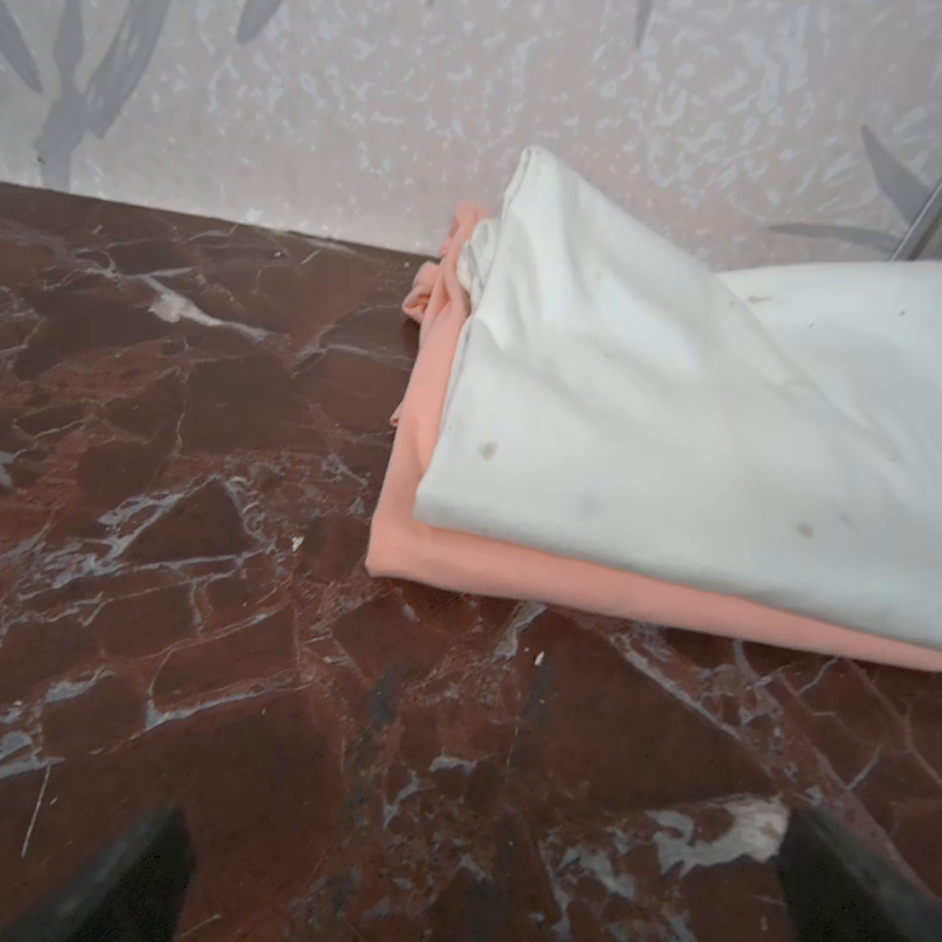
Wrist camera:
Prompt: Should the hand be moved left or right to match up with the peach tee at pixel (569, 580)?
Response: Right.

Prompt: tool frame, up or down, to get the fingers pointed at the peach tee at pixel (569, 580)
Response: You'd move down.

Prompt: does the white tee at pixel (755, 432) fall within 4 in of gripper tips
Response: Nope.

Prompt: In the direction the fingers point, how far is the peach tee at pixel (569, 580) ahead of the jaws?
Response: Around 12.1 cm to go.

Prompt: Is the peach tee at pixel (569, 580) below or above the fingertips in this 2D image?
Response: In the 2D image, the peach tee at pixel (569, 580) is above the fingertips.

